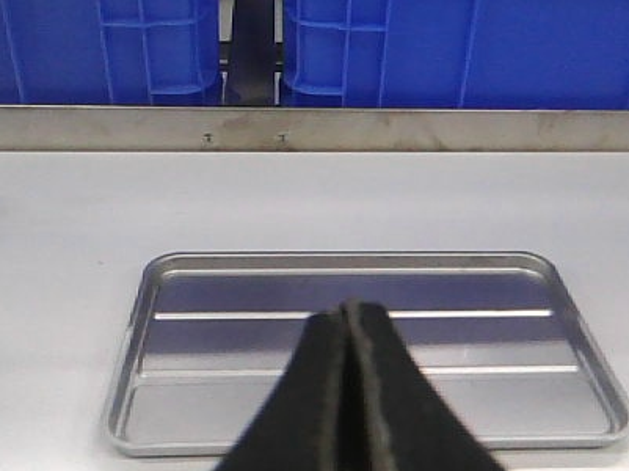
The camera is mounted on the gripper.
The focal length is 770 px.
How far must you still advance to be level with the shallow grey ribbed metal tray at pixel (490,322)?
26.2 cm
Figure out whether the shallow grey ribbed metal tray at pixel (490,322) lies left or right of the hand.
right
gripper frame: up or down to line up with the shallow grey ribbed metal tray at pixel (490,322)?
down
